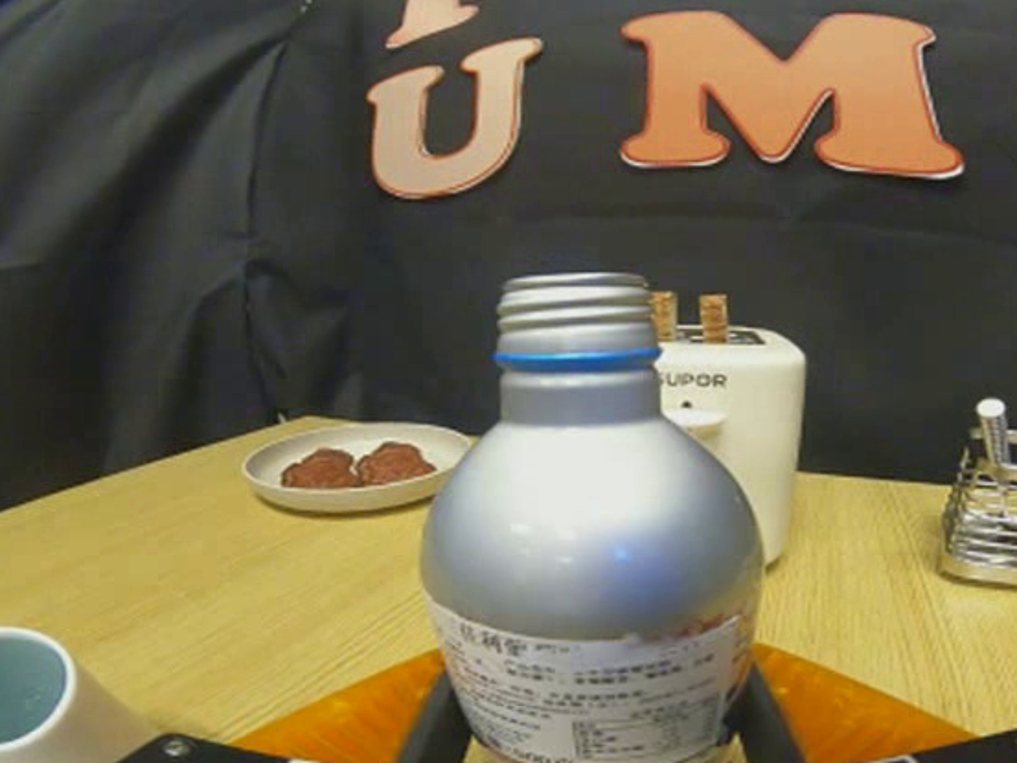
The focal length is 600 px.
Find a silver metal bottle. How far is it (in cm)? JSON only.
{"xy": [591, 530], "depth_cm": 9.3}
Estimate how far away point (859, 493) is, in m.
0.487
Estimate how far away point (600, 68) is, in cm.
60.1
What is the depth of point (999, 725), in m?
0.202
